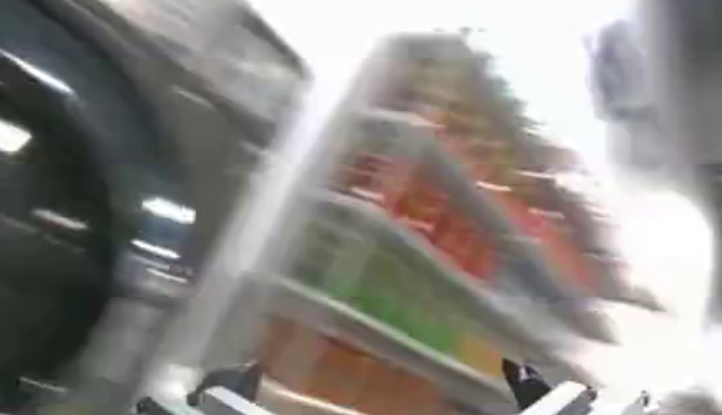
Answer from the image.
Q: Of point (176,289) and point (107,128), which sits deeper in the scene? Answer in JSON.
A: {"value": "point (176,289)"}
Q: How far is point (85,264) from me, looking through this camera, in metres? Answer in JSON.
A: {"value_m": 0.662}
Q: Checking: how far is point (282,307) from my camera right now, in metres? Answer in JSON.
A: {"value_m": 1.617}
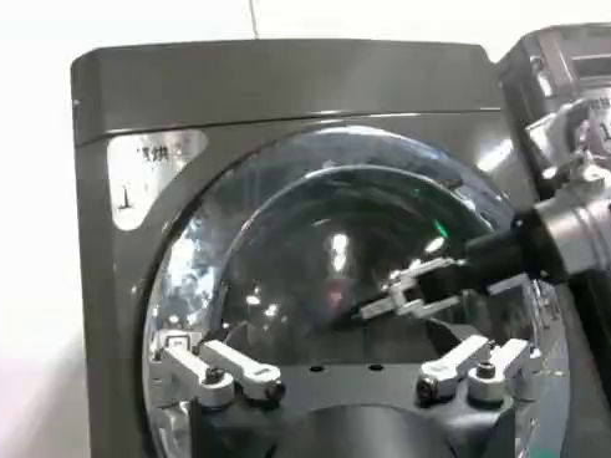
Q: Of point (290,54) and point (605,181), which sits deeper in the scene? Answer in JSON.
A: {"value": "point (290,54)"}
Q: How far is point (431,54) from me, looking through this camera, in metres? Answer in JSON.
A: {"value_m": 0.656}
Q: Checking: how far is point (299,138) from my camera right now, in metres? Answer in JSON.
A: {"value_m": 0.519}
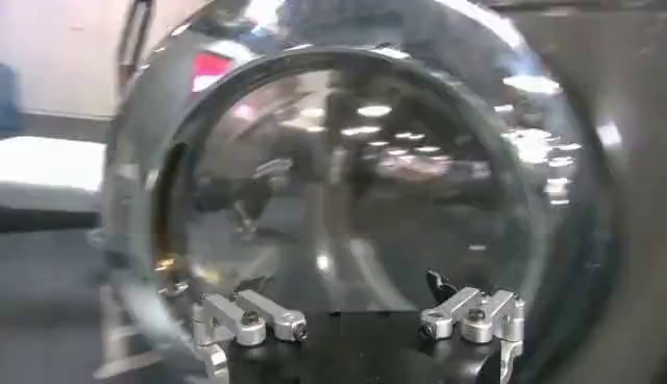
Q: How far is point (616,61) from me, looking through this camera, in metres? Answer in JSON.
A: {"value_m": 0.345}
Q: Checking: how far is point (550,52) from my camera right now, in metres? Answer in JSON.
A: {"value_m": 0.388}
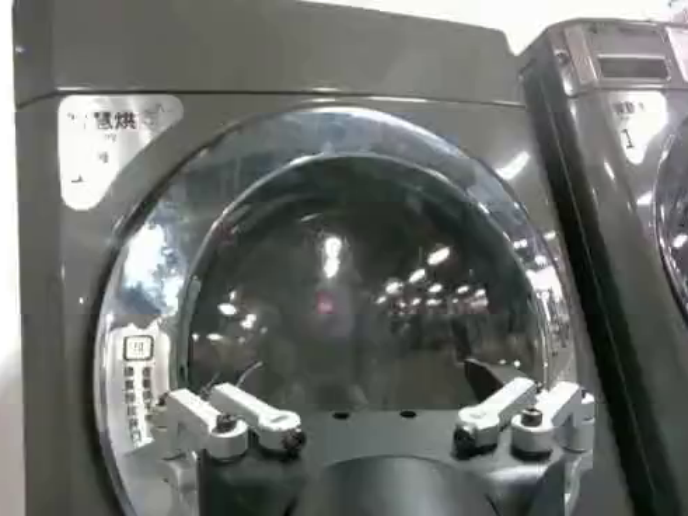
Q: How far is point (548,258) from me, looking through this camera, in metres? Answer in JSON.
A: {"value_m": 0.580}
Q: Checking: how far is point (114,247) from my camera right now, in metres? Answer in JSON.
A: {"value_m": 0.446}
